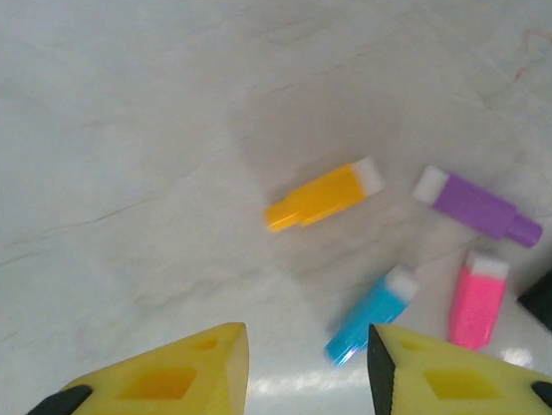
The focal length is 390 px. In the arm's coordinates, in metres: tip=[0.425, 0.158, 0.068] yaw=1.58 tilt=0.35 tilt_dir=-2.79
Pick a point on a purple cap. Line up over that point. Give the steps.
Purple cap: pixel (524, 231)
Going straight down, the gripper lands at: (325, 272)
Offset right in the picture ≈ 0.064 m
Offset up in the picture ≈ 0.018 m
Picture right, in the arm's axes = (cos(yaw), sin(yaw)) = (cos(1.58), sin(1.58)) = (-0.009, 1.000)
Picture up, in the arm's axes = (-sin(yaw), cos(yaw)) = (-1.000, -0.009)
Move = offset right × picture right + offset up × picture up = 0.064 × (-0.009, 1.000) + 0.018 × (-1.000, -0.009) = (-0.019, 0.064) m
Goal = tip + move = (0.425, 0.158) + (-0.019, 0.064) = (0.406, 0.222) m
Distance to move = √((-0.019)² + 0.064²) = 0.067 m
Lined up already (within 0.02 m)? 0.067 ≥ 0.02, so no
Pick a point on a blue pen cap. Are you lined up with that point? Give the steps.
Blue pen cap: pixel (388, 298)
Going straight down, the gripper lands at: (325, 272)
Offset right in the picture ≈ 0.022 m
Offset up in the picture ≈ -0.004 m
Picture right, in the arm's axes = (cos(yaw), sin(yaw)) = (cos(1.58), sin(1.58)) = (-0.009, 1.000)
Picture up, in the arm's axes = (-sin(yaw), cos(yaw)) = (-1.000, -0.009)
Move = offset right × picture right + offset up × picture up = 0.022 × (-0.009, 1.000) + (-0.004) × (-1.000, -0.009) = (0.004, 0.022) m
Goal = tip + move = (0.425, 0.158) + (0.004, 0.022) = (0.429, 0.180) m
Distance to move = √(0.004² + 0.022²) = 0.022 m
Lined up (within 0.02 m)? 0.022 ≥ 0.02, so no
